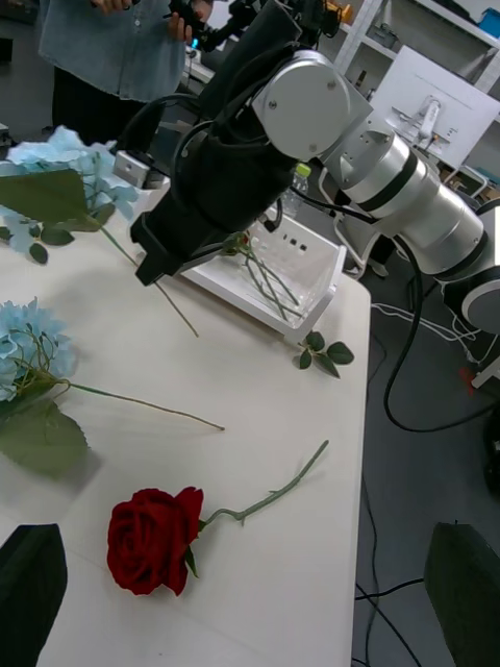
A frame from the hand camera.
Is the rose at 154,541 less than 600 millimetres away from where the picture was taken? Yes
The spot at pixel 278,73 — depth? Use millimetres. 291 millimetres
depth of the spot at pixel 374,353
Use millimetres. 2420 millimetres
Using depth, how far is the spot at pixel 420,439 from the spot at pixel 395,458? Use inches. 10.1 inches
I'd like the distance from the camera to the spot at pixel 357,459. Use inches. 23.4 inches
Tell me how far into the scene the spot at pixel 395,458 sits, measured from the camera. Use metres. 1.852 metres
